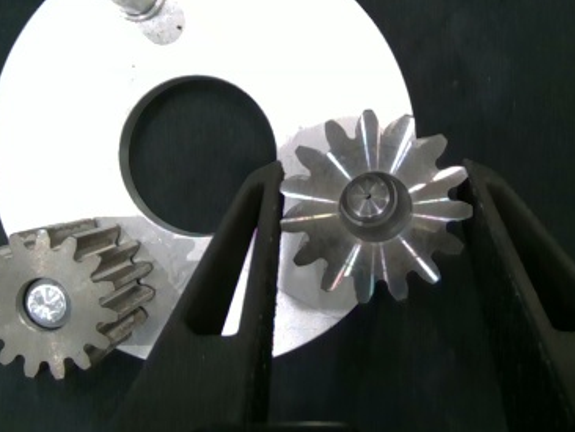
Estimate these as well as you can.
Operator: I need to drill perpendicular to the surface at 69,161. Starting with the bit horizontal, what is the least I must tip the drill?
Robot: ~89°
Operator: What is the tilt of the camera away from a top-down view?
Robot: ~9°
